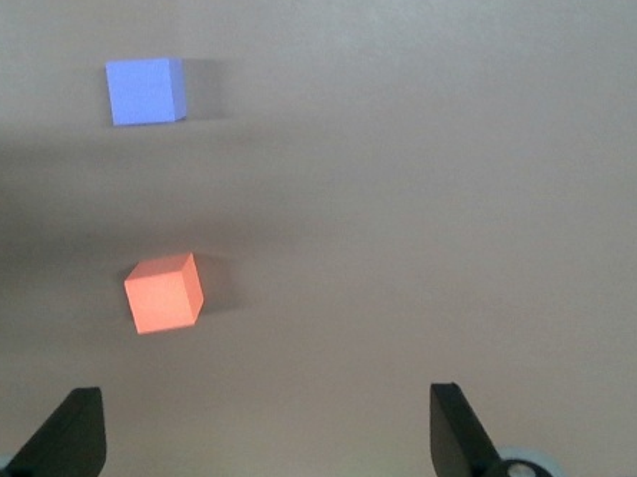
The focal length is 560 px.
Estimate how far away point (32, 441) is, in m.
0.120
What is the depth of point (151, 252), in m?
0.631
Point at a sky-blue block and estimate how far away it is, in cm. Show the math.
Position in the image: (146, 86)
Edge pixels: (144, 58), (148, 123)
Size in pixels = sqrt((148 - 144)^2 + (123 - 58)^2) = 65 px
True size ≈ 6.0 cm
Depth = focal length * true size / size in pixels = 560 * 6.0 / 65 = 51.7 cm
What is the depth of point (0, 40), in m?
0.574
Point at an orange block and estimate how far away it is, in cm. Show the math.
Position in the image: (162, 287)
Edge pixels: (158, 260), (170, 329)
Size in pixels = sqrt((170 - 158)^2 + (329 - 260)^2) = 70 px
True size ≈ 7.6 cm
Depth = focal length * true size / size in pixels = 560 * 7.6 / 70 = 60.8 cm
